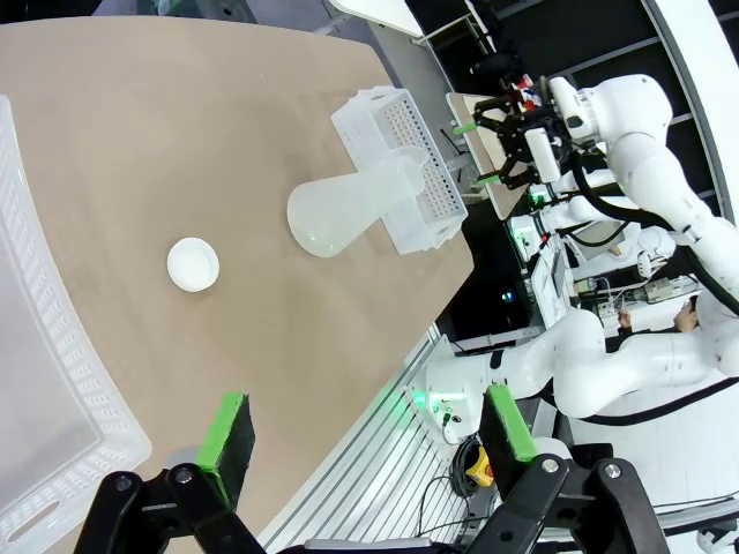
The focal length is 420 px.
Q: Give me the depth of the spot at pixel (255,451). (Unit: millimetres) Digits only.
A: 394
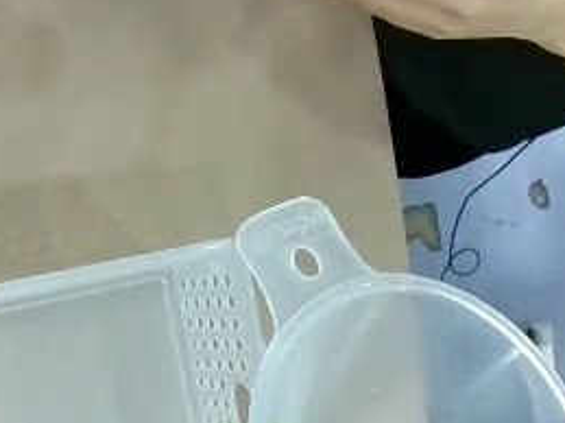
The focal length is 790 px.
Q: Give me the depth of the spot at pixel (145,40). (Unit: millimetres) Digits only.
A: 479
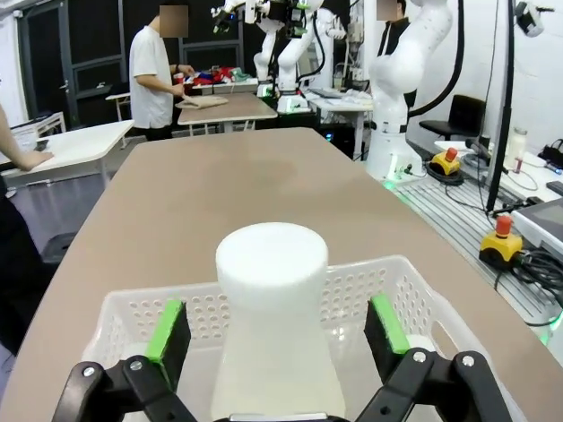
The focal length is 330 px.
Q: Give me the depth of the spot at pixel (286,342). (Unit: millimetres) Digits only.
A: 141
